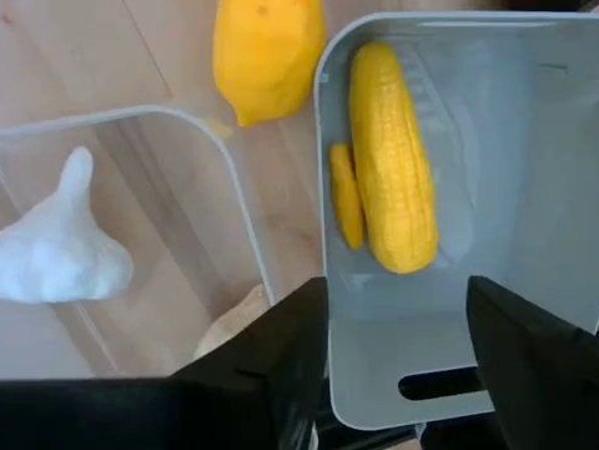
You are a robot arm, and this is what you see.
tool tip to the grey-white bin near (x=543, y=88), in tool frame
(Unit: cm)
I'd say 8.8 cm to the right, 5.0 cm up and 13.2 cm forward.
Should you shift left or right to be lined up with the garlic bulb near (x=51, y=261)?
Left, judging by the image.
How far should I advance the hand so its fingertips are level with the garlic bulb near (x=51, y=261) (cm)?
5.9 cm forward.
